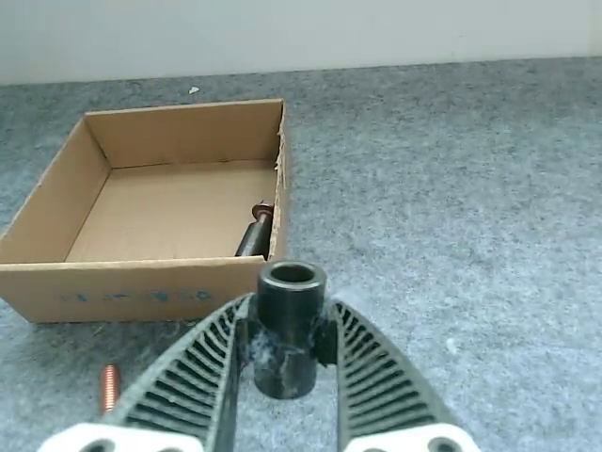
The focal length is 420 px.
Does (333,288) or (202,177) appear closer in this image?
(333,288)

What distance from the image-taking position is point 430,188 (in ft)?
1.013

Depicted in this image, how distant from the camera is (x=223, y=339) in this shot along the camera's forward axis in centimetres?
10.6

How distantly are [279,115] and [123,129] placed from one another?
0.405 feet

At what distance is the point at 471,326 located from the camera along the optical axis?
0.234m

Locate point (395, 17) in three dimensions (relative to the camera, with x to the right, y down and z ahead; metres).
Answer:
(0.078, -0.195, 0.397)

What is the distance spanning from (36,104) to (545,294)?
511mm

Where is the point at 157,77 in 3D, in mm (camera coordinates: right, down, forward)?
(-170, -163, 469)

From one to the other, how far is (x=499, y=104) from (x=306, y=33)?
193 mm

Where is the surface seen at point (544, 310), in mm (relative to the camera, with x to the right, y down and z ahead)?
(128, 46, 236)

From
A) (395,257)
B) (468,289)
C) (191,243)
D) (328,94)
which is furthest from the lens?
(328,94)

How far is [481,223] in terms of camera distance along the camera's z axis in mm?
282

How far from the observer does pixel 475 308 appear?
0.790 ft

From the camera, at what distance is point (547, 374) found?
8.35 inches

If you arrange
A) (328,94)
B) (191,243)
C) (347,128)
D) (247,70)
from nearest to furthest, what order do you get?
(191,243) < (347,128) < (328,94) < (247,70)

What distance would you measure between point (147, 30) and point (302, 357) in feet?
1.397

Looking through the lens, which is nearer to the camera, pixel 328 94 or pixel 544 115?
pixel 544 115

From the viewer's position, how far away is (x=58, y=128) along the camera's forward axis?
1.379 ft

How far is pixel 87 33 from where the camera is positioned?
0.440 metres

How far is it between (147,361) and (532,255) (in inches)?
9.27

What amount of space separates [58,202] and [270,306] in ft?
0.786

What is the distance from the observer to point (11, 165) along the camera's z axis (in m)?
0.384

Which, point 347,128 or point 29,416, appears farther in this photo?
point 347,128
